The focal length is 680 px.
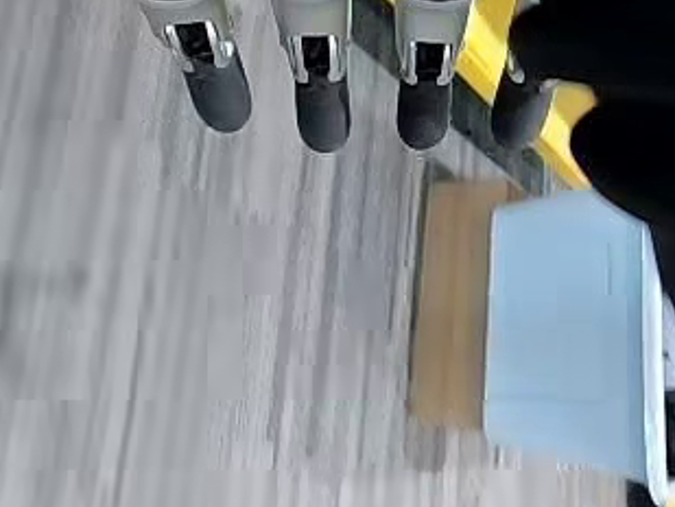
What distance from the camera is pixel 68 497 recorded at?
1.790 ft

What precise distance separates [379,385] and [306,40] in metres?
0.729

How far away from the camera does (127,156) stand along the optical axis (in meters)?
0.595

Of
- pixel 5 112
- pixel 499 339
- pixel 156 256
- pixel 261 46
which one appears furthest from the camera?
pixel 499 339

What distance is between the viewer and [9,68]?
53.0cm

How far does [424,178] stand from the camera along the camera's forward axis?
928mm

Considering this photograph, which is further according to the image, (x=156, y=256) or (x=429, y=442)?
(x=429, y=442)

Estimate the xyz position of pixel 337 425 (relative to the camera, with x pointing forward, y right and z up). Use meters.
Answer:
(0.789, 0.000, -0.199)

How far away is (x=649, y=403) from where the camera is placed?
0.711 meters

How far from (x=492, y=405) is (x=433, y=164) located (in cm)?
33.1

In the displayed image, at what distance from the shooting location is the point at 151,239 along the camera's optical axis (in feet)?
1.997

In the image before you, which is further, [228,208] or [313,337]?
[313,337]

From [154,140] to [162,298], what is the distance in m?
0.140

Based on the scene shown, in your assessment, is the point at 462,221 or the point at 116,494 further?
the point at 462,221

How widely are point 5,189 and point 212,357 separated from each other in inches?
9.33

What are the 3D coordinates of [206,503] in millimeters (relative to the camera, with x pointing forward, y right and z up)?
(646, -123, -236)

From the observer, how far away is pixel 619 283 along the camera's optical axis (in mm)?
765

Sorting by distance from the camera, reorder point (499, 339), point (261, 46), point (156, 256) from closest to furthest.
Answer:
point (156, 256)
point (261, 46)
point (499, 339)

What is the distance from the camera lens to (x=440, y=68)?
0.170m

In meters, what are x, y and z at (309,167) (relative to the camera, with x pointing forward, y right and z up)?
(0.764, -0.031, 0.096)

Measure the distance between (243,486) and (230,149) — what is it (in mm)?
334

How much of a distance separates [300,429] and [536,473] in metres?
0.582

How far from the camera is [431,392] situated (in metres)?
0.896
